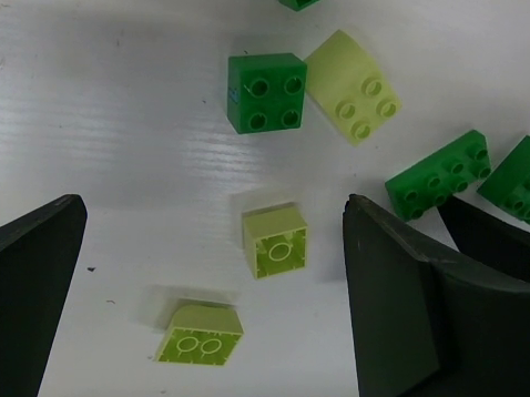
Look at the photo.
**Suppose a bug flipped the camera feed horizontally. Would the lime brick @ (347,85) then show up to the left or right of the dark green lego @ (266,83)?**
left

**Which would survive longer if the image were gradually cropped from the left: the lime brick @ (347,85) or the dark green lego @ (266,83)?**
the lime brick

